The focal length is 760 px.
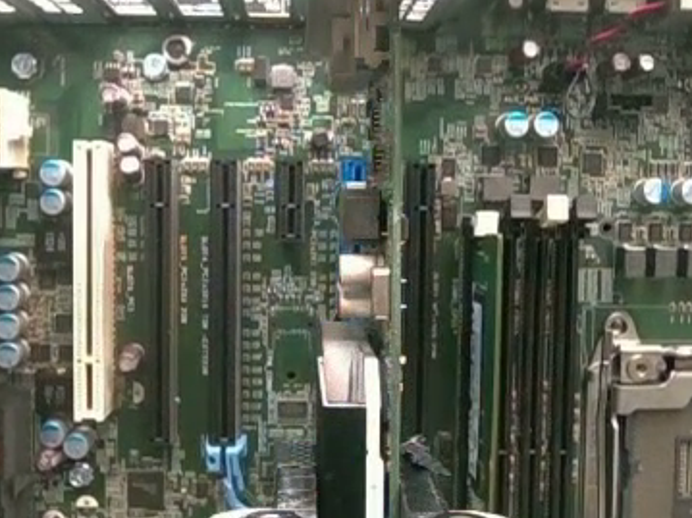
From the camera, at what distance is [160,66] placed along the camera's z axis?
0.777 ft

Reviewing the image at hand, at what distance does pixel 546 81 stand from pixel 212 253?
12.0cm

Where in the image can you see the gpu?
(351, 422)

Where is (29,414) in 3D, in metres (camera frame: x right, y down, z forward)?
(-0.100, 0.049, 0.237)

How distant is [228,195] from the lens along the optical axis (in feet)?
0.78

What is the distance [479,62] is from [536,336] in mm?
90

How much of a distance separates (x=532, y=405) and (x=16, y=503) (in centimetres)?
16.5

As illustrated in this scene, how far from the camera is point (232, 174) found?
0.769 feet

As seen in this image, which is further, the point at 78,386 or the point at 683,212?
the point at 683,212

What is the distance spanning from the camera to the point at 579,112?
0.809 feet

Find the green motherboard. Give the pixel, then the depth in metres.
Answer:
(261,106), 0.241 metres

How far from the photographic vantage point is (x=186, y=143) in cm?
24.0

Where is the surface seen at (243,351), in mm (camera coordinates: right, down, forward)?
(-33, 30, 246)

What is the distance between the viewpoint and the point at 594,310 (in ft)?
0.83

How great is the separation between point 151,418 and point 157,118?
0.10 metres

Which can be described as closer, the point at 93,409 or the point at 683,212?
the point at 93,409

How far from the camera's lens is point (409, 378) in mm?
247

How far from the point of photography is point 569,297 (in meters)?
0.25
